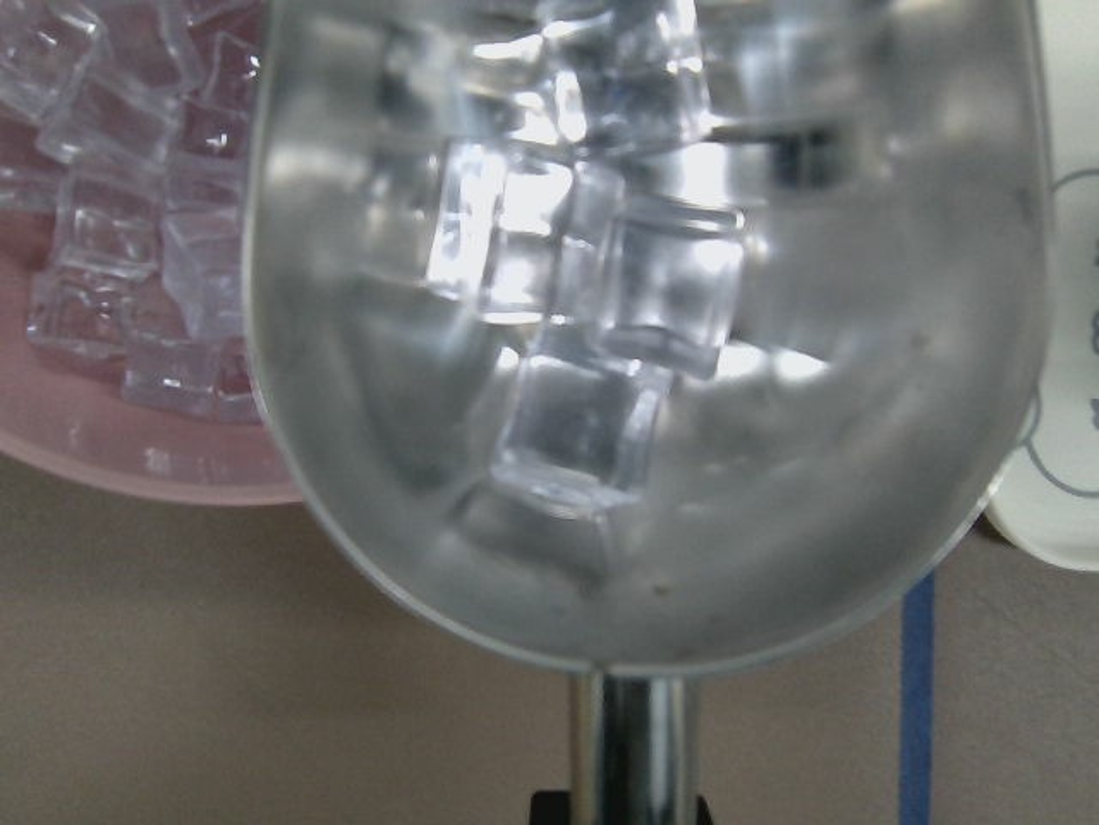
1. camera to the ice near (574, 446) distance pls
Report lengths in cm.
11.4
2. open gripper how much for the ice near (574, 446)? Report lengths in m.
0.020
